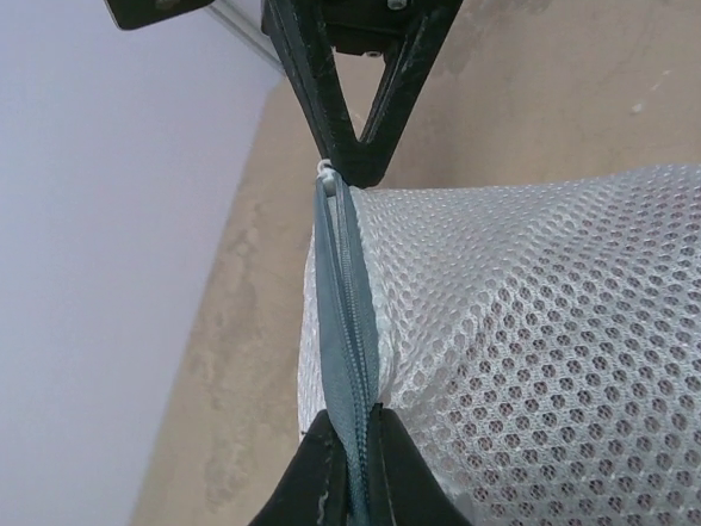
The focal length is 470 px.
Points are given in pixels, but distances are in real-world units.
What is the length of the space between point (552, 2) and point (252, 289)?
422 millimetres

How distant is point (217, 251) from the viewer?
699 millimetres

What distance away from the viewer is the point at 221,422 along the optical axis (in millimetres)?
489

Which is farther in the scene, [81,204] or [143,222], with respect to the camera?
[143,222]

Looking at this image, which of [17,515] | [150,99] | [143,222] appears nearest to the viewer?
[17,515]

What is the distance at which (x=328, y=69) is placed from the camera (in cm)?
16.0

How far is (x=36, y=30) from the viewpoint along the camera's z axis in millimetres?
578

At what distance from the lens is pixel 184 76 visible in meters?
0.722

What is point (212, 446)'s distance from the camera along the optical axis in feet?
1.580

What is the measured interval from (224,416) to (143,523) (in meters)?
0.167

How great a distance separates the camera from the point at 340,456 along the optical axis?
7.5cm

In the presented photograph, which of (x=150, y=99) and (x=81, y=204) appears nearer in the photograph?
(x=81, y=204)

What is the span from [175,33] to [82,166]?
0.279 meters

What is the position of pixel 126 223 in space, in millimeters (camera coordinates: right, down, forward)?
(-295, -52, 614)

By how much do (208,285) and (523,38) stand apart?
1.637 ft

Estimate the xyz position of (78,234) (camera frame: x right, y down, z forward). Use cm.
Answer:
(-33.4, -3.5, 56.8)

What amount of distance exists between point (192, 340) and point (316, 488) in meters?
0.607

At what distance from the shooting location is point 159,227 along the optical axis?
25.38 inches

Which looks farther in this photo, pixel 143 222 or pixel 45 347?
pixel 143 222

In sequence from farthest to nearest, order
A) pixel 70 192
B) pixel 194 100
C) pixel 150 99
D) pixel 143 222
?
pixel 194 100 > pixel 150 99 > pixel 143 222 > pixel 70 192

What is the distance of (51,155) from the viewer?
0.564 m

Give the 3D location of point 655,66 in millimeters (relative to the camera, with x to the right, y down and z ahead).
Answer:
(196, -127, 299)

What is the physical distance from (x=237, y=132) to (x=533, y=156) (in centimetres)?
56.0
